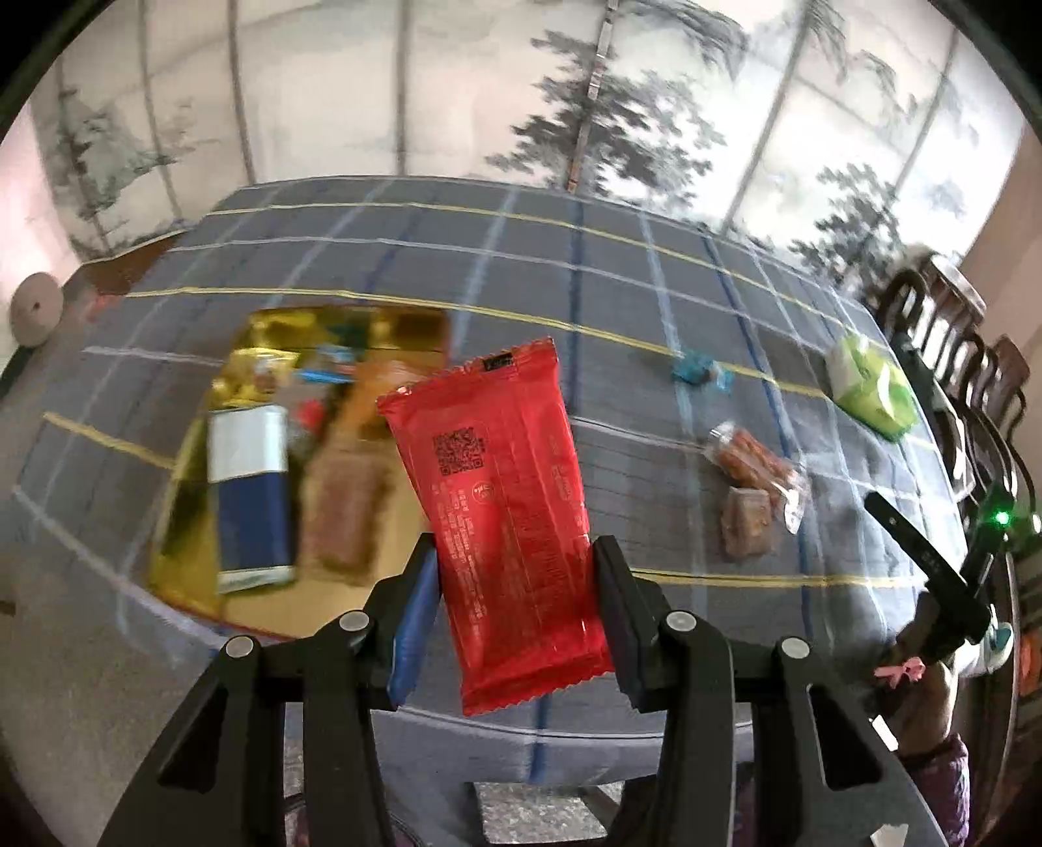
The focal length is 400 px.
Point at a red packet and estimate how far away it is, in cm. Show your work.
Location: (482, 436)
Edge pixels: (437, 547), (584, 505)
Size in the image = sqrt((584 - 437)^2 + (547 - 505)^2) = 153 px
True size ≈ 4.3 cm
Distance from the camera = focal length * true size / size in the image = 400 * 4.3 / 153 = 11.2 cm
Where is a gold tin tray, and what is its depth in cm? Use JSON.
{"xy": [407, 333], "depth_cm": 30.2}
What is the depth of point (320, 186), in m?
0.513
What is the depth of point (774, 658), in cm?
6.2
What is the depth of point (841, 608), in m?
0.238
